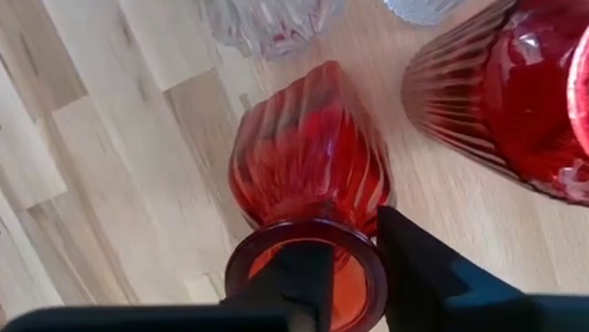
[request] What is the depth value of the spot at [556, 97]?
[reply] It's roughly 6.2 centimetres from the lens.
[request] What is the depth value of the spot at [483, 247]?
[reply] It's roughly 19.2 centimetres from the lens.
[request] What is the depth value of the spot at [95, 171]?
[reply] It's roughly 26.0 centimetres from the lens.
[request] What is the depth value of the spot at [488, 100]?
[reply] It's roughly 7.7 centimetres from the lens.
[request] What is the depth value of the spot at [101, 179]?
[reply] It's roughly 26.1 centimetres from the lens.
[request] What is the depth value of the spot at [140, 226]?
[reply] It's roughly 26.4 centimetres from the lens.
